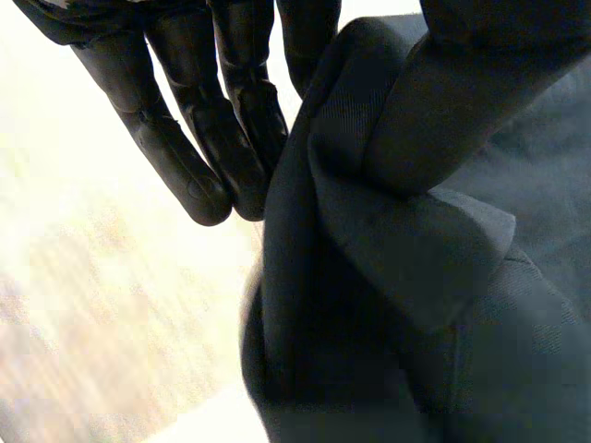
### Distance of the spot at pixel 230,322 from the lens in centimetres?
The camera is 75.3 centimeters from the spot at pixel 230,322.

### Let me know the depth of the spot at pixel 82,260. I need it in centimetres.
I'd say 66.0 centimeters.

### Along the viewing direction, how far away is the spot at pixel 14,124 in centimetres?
62.3 centimeters from the camera.

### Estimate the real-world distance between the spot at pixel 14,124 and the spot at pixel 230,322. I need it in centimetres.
Approximately 53.3 centimeters.

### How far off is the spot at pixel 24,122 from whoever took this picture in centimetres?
Depth: 62.7 centimeters.

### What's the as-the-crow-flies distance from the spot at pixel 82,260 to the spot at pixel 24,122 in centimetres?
Straight line: 26.1 centimeters.

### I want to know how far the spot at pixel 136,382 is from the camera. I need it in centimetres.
Its depth is about 69.5 centimeters.

